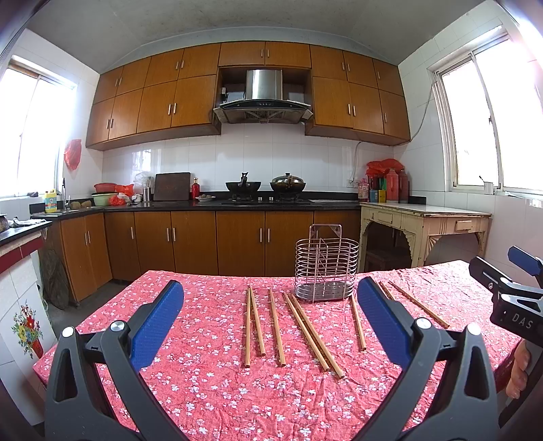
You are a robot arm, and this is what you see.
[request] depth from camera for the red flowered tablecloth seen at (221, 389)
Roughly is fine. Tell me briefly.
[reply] 0.2 m, roughly.
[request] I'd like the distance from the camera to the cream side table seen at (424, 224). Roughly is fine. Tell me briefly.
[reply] Approximately 0.8 m.
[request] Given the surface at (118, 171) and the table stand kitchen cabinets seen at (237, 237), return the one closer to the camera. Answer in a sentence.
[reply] The table stand kitchen cabinets seen at (237, 237) are the nearer one.
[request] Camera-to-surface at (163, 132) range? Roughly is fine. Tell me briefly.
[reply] The camera is 1.7 m from the surface at (163, 132).
